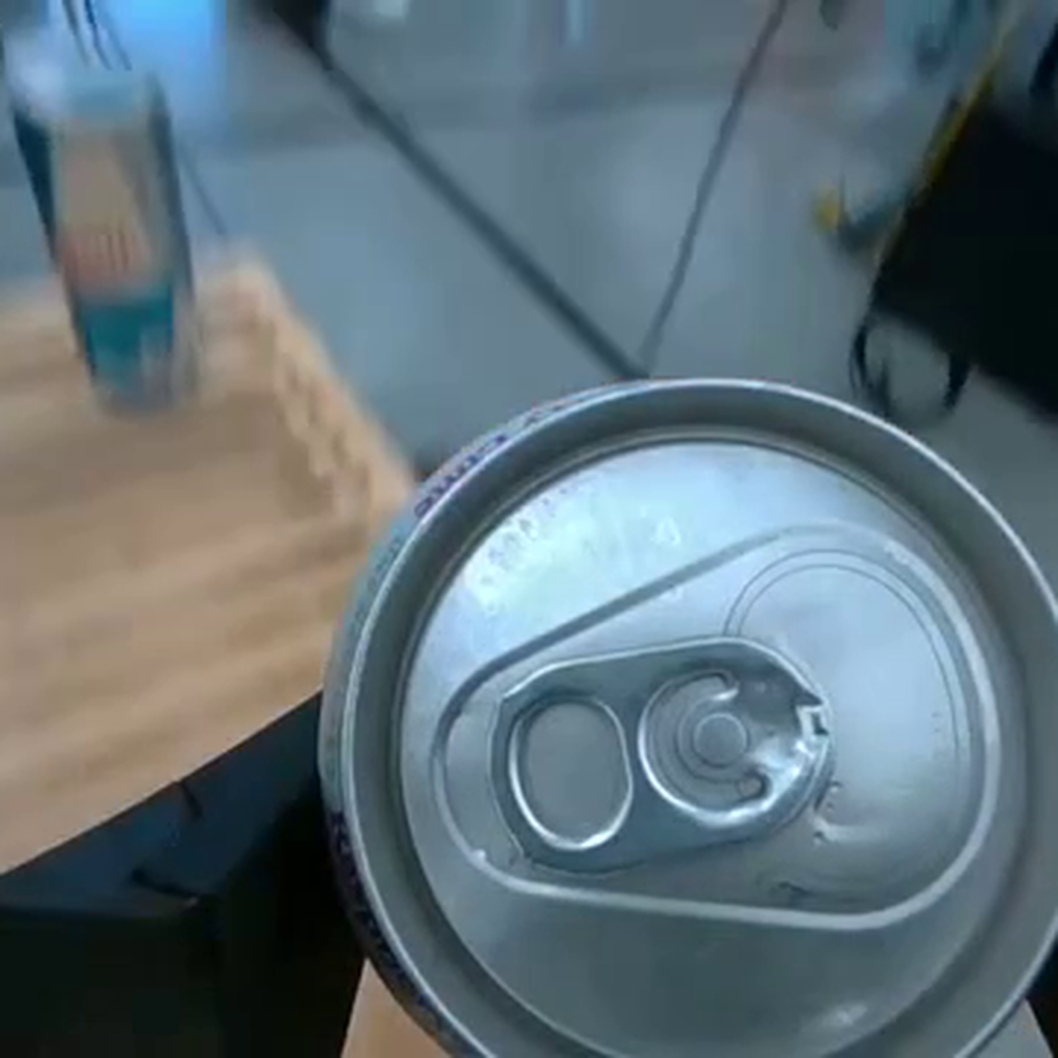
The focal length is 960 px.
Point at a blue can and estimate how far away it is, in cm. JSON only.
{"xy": [89, 107], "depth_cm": 34.1}
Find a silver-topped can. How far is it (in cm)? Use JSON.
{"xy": [709, 724], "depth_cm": 7.5}
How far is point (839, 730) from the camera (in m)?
0.075
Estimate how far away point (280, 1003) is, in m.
0.072
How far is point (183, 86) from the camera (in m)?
2.727
